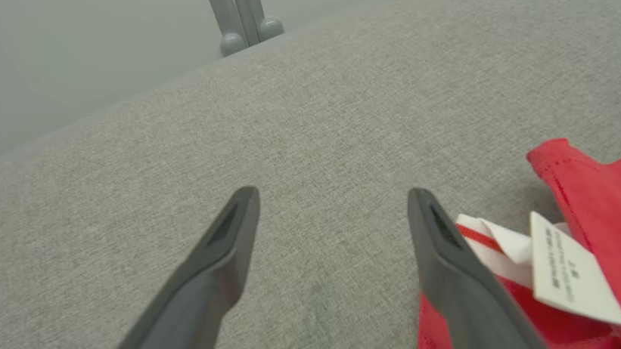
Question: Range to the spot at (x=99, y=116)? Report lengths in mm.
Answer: The depth is 281 mm.

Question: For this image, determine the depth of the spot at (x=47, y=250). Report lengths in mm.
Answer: Looks like 188 mm.

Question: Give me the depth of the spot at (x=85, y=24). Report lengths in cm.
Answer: It's about 47.6 cm away.

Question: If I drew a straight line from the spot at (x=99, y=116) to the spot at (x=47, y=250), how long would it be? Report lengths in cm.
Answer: I'd say 12.6 cm.

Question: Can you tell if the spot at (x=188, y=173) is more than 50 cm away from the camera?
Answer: no

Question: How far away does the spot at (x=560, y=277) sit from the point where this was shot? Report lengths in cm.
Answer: The depth is 9.8 cm.

